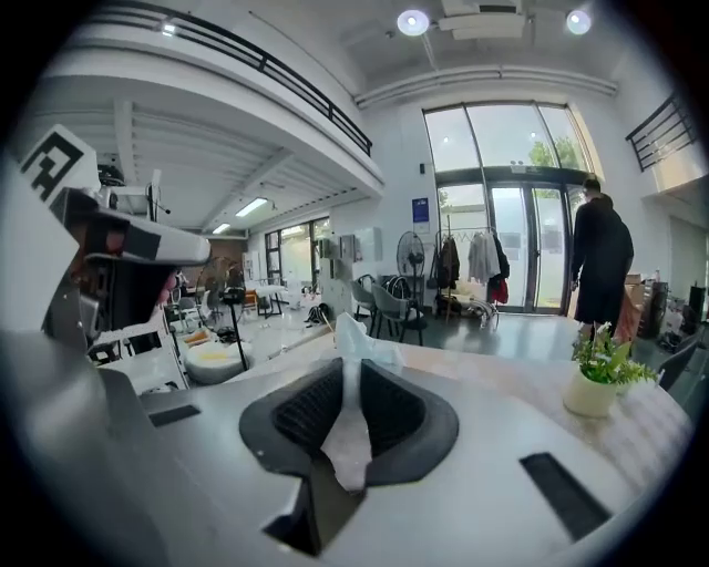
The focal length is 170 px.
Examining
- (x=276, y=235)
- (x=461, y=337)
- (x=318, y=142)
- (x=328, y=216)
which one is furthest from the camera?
(x=276, y=235)

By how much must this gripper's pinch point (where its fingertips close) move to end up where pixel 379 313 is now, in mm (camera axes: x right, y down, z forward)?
(309, 354, 1900)

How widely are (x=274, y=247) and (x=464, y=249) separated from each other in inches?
216.21

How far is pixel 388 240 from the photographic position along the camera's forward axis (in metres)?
3.308

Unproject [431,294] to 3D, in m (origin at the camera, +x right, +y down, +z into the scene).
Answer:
(1.427, 0.249, 2.951)

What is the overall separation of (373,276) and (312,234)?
2.518 metres

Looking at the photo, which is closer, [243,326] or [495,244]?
[495,244]

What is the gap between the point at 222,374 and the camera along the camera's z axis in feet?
4.921

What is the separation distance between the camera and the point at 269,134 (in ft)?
4.076

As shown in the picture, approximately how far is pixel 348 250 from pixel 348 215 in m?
1.042

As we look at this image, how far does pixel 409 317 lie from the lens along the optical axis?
163.1cm

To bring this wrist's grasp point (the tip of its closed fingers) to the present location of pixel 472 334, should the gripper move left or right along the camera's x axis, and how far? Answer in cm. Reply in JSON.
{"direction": "right", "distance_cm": 165.6}

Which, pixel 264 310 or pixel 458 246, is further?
pixel 264 310

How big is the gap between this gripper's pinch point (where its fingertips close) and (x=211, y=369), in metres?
2.293

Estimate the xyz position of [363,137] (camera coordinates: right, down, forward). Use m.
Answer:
(0.194, -2.992, 2.885)

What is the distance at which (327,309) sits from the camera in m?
3.752

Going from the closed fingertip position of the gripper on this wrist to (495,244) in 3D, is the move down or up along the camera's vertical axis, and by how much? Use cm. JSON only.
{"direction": "up", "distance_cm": 62.3}

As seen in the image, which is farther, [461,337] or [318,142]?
[461,337]

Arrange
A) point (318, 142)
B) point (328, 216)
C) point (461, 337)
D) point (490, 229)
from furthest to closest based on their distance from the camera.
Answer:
point (328, 216)
point (490, 229)
point (461, 337)
point (318, 142)

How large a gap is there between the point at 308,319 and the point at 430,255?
2863mm

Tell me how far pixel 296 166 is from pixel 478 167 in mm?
3270

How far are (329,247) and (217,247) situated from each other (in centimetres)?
464.5

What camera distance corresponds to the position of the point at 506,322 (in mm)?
2175

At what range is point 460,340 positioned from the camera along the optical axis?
192.5cm

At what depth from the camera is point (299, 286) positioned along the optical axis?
4.741 metres

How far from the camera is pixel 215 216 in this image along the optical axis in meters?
3.433

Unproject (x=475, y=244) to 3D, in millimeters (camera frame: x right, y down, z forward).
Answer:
(2012, -606, 2403)
